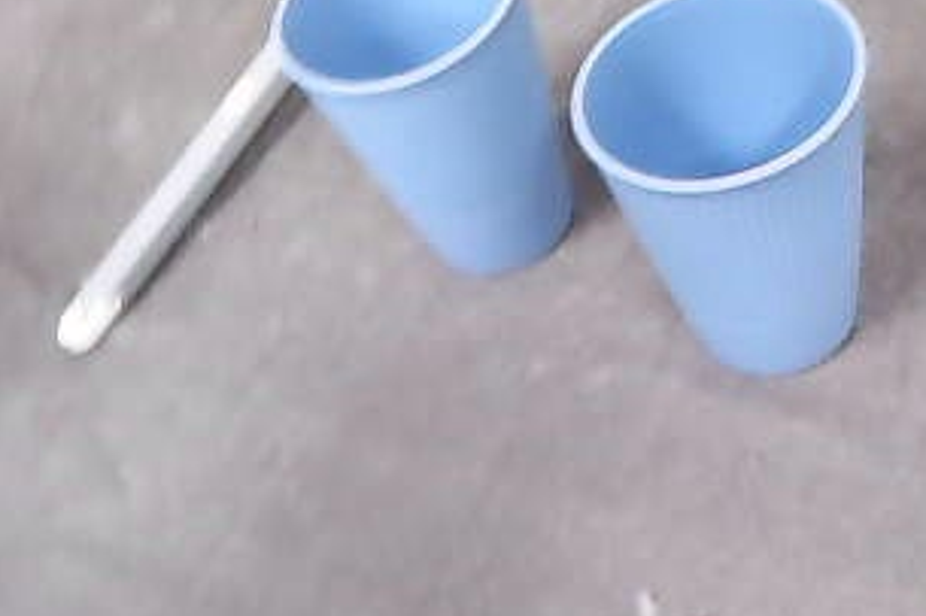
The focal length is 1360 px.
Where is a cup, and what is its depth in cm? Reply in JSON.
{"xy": [402, 31], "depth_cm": 48.1}
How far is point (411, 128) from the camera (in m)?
0.43
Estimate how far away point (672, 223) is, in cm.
37.5
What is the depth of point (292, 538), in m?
0.47
